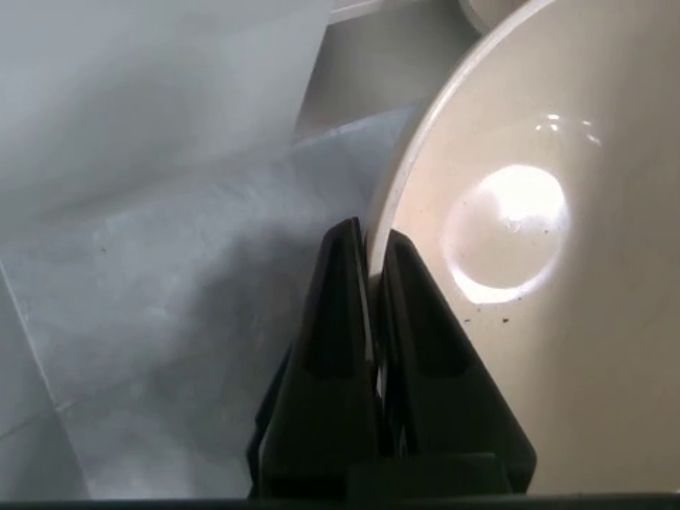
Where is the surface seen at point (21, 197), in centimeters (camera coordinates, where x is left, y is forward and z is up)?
(30.5, 43.3, 5.5)

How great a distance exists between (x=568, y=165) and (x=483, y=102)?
52 mm

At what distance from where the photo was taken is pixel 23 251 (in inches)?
25.21

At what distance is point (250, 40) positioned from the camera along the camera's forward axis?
31.9 cm

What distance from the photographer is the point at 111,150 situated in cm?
41.2

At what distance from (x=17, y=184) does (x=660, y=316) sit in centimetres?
47.2

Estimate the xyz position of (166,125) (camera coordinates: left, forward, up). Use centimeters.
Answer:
(15.3, 40.4, 11.4)

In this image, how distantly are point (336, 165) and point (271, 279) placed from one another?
22.0 centimetres

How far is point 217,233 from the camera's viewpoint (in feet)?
2.350

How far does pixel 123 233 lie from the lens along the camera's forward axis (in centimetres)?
67.7

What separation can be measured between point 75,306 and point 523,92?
2.240 feet

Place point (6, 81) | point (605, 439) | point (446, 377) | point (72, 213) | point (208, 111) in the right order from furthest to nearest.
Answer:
point (72, 213) > point (208, 111) > point (6, 81) > point (605, 439) > point (446, 377)

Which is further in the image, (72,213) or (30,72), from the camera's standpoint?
(72,213)

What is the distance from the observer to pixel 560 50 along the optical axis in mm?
139

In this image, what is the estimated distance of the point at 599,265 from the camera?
0.608 ft

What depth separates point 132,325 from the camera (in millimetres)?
679

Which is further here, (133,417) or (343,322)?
(133,417)

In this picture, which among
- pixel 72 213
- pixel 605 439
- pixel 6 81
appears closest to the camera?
pixel 605 439

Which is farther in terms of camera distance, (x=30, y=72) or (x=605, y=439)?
(x=30, y=72)

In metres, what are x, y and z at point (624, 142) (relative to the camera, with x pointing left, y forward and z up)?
(-0.103, 0.168, 0.041)

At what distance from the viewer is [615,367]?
0.576ft

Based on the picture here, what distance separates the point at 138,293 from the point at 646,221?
26.00 inches

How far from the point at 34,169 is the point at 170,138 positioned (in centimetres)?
11.8
